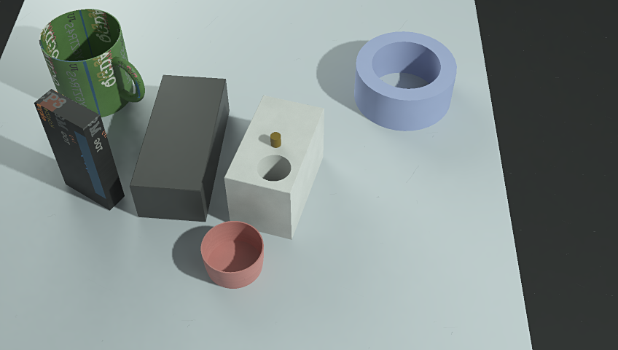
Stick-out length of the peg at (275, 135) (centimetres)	1
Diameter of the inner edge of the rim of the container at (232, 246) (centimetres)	6
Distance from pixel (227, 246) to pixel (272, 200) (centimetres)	7
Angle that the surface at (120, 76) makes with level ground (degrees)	89
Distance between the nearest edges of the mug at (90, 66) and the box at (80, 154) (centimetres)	7
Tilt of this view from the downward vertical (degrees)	39
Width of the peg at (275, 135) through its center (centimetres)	1
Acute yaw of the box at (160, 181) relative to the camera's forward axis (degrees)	5
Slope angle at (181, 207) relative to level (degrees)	90
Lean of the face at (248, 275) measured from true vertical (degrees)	3
